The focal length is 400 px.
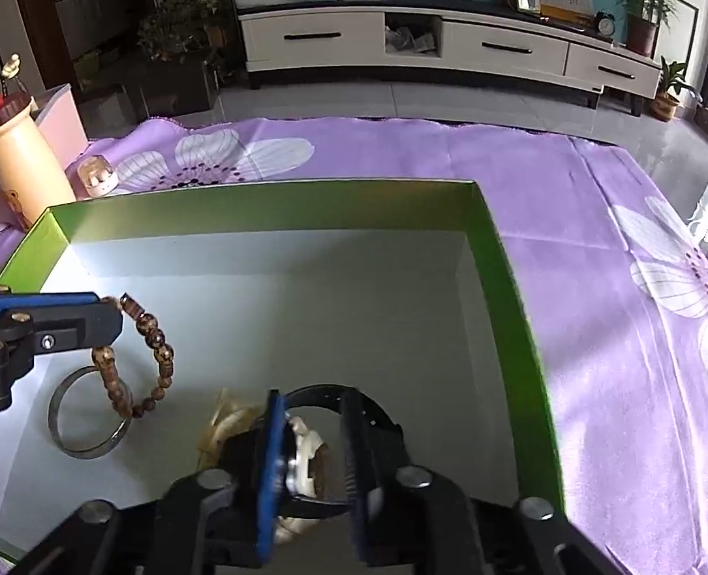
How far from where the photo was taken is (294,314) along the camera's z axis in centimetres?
24.0

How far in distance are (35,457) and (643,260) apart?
18.27 inches

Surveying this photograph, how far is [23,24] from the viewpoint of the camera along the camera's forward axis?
1377mm

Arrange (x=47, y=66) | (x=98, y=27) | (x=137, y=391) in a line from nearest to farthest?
(x=137, y=391) → (x=47, y=66) → (x=98, y=27)

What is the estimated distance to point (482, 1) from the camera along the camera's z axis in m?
1.522

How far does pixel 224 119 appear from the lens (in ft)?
4.787

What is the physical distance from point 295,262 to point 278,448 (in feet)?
0.563

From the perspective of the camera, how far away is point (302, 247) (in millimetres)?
243

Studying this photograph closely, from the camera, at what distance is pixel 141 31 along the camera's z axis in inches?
54.39

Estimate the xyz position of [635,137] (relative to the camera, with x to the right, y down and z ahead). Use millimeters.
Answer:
(1356, -713, 1469)

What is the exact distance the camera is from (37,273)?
20.2cm

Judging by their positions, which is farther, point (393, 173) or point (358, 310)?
point (393, 173)

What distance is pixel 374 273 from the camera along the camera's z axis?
259 millimetres

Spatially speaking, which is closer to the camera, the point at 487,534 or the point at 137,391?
the point at 487,534

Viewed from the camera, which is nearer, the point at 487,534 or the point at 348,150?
the point at 487,534

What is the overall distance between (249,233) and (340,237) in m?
0.055

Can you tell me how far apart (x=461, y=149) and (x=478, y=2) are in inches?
68.31

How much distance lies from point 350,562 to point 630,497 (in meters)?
0.152

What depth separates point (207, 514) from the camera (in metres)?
0.065

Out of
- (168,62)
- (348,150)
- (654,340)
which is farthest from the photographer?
(168,62)

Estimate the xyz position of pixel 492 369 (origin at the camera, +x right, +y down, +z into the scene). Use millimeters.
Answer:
(66, 38, 181)

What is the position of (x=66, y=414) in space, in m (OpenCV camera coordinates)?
(-0.171, 0.077, 0.188)

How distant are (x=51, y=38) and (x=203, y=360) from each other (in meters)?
2.787
